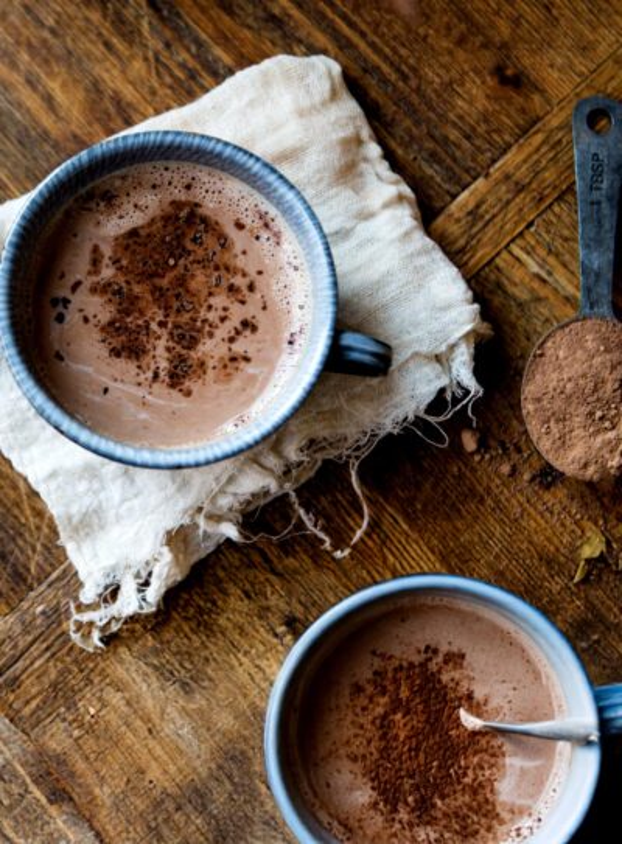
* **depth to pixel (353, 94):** 53 cm.
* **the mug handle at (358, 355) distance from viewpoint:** 49 cm.
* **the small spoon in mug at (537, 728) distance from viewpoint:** 49 cm.
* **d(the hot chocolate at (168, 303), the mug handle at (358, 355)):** 6 cm.
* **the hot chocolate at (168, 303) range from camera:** 50 cm.
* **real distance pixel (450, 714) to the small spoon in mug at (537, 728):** 3 cm.
